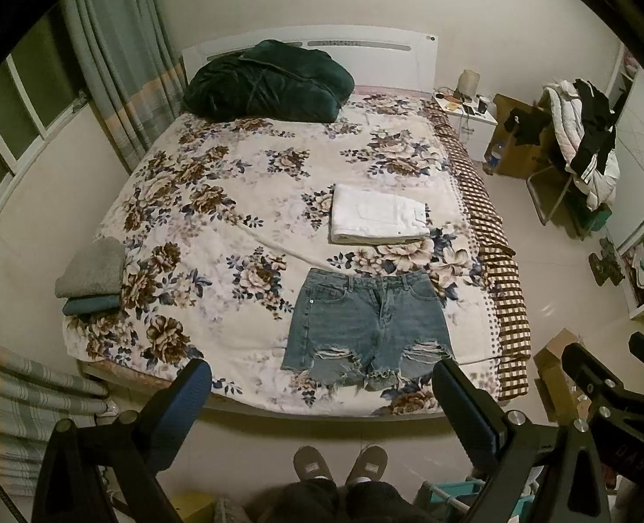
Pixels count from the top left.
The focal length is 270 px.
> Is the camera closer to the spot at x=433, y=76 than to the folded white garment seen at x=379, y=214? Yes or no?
no
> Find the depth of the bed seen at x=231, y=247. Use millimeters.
872
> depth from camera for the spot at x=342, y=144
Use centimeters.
117.1
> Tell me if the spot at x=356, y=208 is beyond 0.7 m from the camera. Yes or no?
yes
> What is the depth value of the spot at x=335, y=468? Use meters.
0.875
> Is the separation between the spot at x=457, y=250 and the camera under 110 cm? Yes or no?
yes
